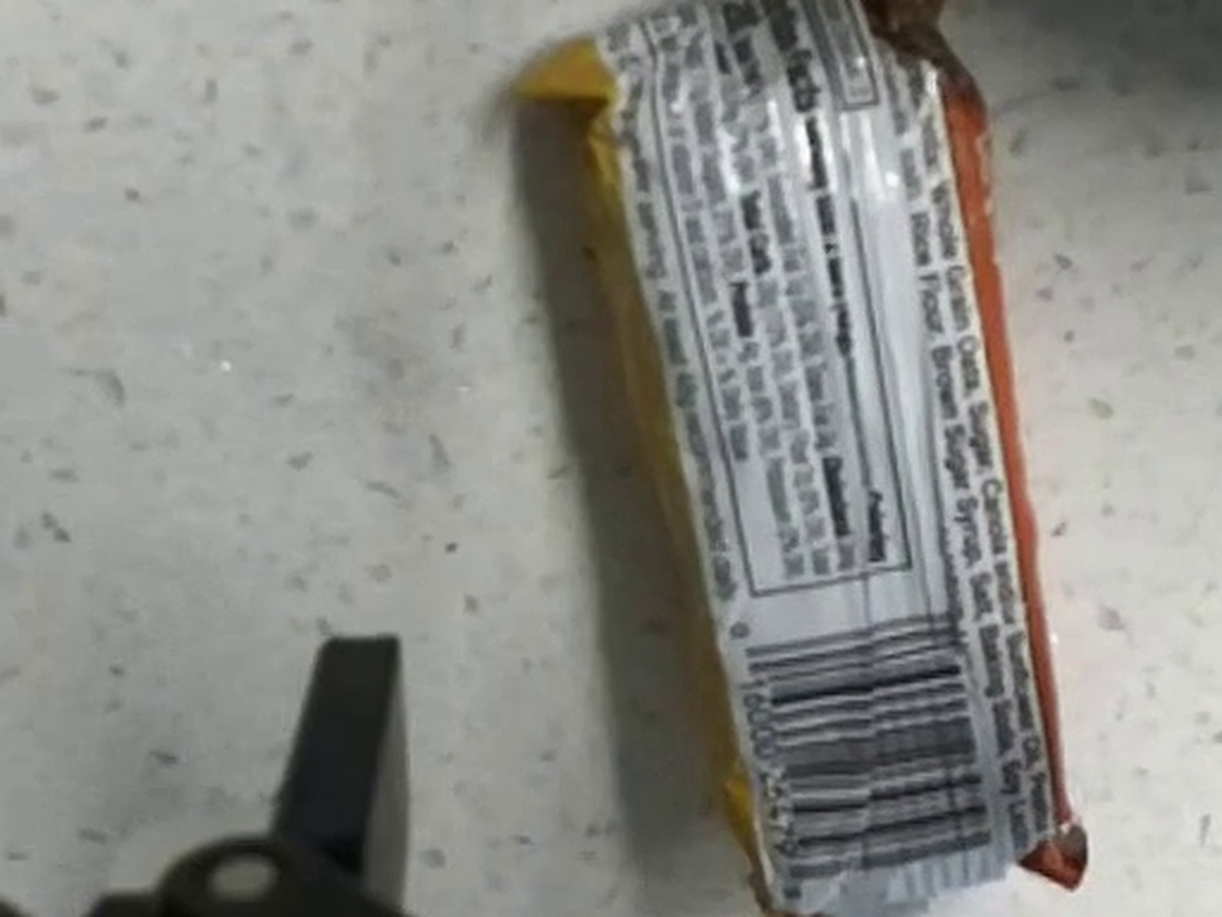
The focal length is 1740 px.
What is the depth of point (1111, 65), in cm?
19.8
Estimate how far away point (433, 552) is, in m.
0.219
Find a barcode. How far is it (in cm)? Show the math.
Location: (865, 691)
Opposite edges: (776, 775), (978, 741)
Size in the image = sqrt((978 - 776)^2 + (775 - 741)^2) = 205 px
Real size ≈ 2.3 cm
Distance from the camera = focal length * real size / size in the image = 1740 * 2.3 / 205 = 19.5 cm
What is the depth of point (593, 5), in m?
0.195
